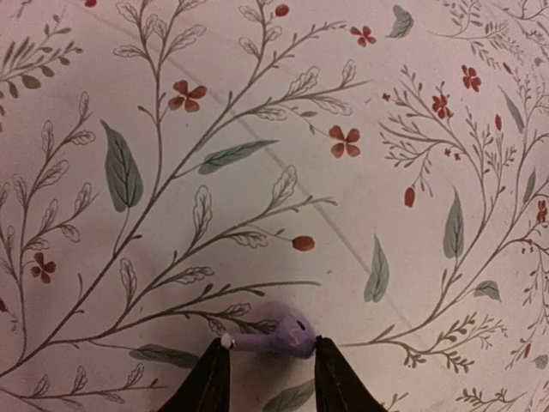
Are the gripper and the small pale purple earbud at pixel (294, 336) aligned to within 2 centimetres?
Yes.
